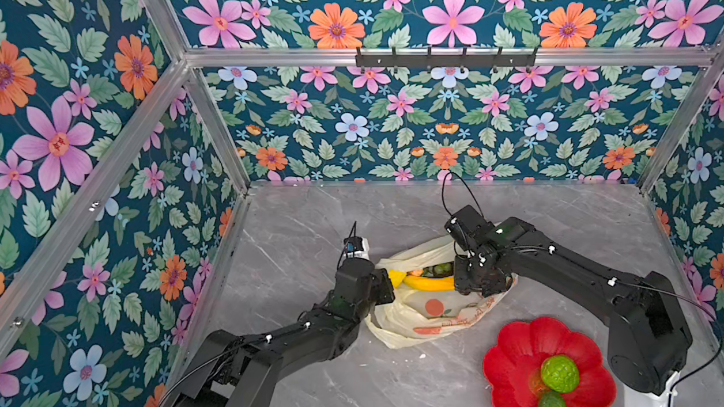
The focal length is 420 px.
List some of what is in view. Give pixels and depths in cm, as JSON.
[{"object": "black hook rail", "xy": [501, 59], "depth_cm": 93.5}]
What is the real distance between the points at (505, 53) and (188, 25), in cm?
68.6
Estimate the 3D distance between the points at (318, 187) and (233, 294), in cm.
38.1
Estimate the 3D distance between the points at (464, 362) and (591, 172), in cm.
69.7
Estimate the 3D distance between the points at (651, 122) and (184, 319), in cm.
126.9
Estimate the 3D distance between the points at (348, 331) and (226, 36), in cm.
70.3
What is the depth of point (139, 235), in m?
0.846
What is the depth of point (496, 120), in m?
1.109
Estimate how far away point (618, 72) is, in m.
0.999
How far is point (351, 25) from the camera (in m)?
0.905
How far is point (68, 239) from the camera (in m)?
0.633
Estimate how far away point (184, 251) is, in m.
1.008
